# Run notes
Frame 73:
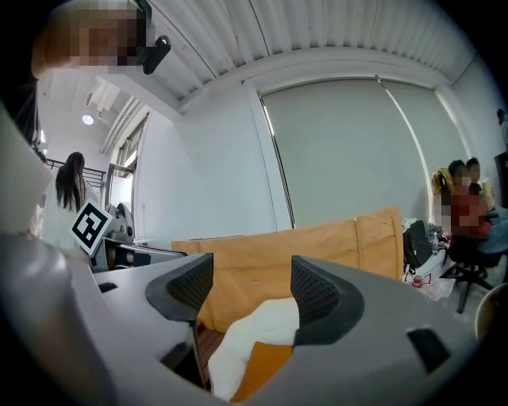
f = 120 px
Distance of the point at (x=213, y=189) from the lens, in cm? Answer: 102.3 centimetres from the camera.
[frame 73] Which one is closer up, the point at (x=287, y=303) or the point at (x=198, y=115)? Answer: The point at (x=287, y=303), it seems.
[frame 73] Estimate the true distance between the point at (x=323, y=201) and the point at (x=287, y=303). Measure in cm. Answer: Roughly 77.7 centimetres.
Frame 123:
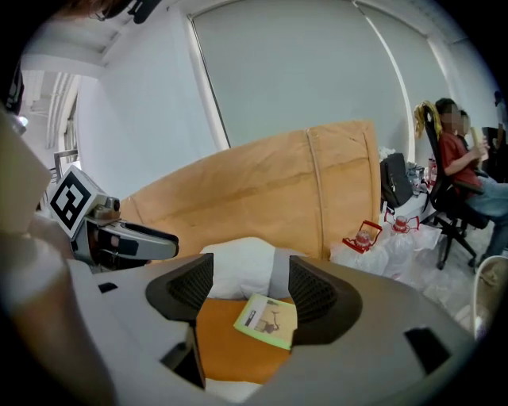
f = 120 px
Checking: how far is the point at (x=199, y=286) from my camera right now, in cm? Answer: Its depth is about 6.7 centimetres.
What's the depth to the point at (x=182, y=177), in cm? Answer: Roughly 57.7 centimetres from the viewpoint.
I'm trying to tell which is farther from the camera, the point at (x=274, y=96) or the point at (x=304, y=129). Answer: The point at (x=274, y=96) is the farther one.
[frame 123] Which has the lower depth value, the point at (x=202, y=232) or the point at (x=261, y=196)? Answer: The point at (x=261, y=196) is the nearer one.
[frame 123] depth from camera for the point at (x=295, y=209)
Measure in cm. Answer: Somewhere near 57.7 centimetres.
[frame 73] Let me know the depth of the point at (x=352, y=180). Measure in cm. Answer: Roughly 81.9 centimetres from the viewpoint.
